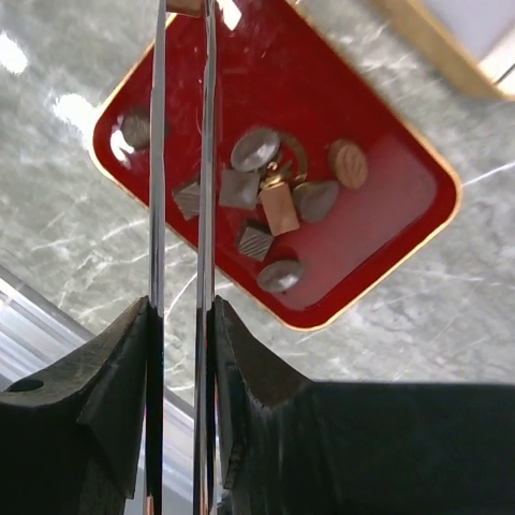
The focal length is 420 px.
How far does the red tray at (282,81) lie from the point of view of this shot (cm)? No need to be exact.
29 centimeters from the camera.

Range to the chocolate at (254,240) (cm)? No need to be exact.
It's 32 centimeters away.

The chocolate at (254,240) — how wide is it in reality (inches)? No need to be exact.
1 inch

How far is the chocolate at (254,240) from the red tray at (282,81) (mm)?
I get 116 millimeters.

